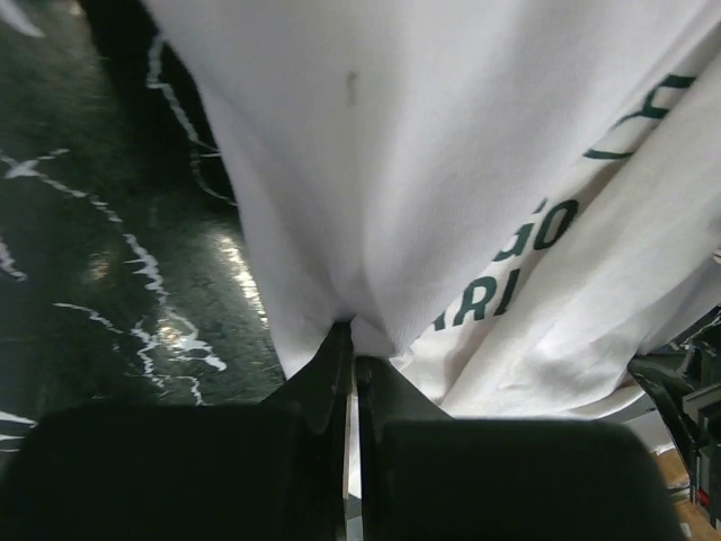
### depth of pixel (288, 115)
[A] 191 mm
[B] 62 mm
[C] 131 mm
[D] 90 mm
D

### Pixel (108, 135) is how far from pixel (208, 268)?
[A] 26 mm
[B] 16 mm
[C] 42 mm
C

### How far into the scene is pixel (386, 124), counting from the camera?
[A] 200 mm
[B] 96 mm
B

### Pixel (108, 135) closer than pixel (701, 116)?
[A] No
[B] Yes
B

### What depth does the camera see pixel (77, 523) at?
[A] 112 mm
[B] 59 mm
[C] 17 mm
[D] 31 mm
D

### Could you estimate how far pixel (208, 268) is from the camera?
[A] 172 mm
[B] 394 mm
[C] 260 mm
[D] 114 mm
D

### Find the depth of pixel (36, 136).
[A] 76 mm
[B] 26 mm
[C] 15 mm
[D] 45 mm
A

